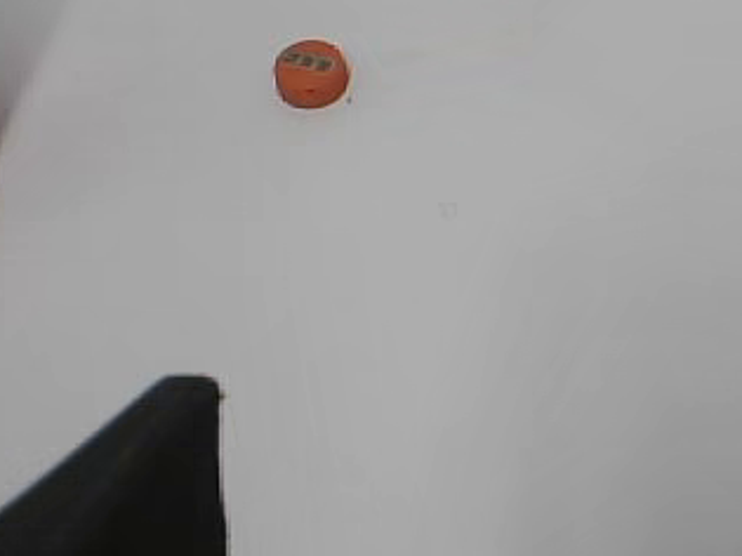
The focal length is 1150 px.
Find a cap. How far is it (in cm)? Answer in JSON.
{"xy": [314, 69], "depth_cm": 47.2}
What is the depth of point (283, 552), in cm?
36.6
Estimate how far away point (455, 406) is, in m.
0.39
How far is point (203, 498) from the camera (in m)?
0.11
